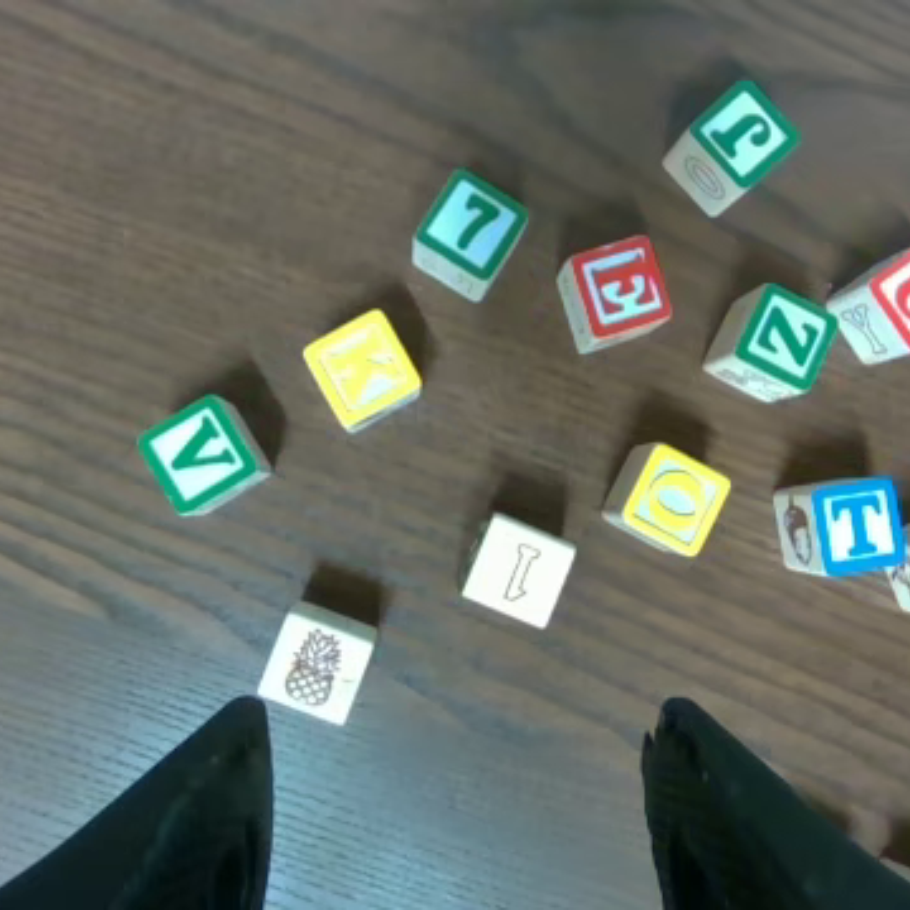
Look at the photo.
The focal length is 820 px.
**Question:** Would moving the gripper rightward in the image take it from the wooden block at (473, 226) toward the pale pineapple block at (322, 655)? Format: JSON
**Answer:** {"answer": "no"}

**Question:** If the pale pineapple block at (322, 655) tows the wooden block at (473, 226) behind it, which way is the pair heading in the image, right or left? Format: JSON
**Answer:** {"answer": "left"}

